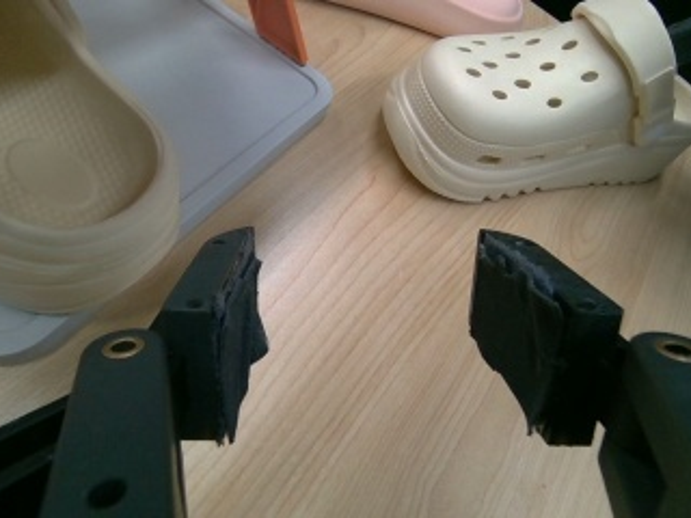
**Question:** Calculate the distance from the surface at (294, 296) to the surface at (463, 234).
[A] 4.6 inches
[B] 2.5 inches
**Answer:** [A] 4.6 inches

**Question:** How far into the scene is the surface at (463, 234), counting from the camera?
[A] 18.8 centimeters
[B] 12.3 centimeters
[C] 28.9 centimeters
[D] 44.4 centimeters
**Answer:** [C] 28.9 centimeters

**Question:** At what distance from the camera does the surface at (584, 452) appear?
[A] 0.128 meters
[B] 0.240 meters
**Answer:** [B] 0.240 meters

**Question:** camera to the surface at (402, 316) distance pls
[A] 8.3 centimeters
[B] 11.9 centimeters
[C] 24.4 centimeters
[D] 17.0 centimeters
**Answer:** [C] 24.4 centimeters

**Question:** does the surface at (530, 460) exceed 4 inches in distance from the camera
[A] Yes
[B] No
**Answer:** [A] Yes

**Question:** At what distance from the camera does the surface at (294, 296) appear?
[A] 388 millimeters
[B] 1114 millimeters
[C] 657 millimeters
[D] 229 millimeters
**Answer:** [D] 229 millimeters

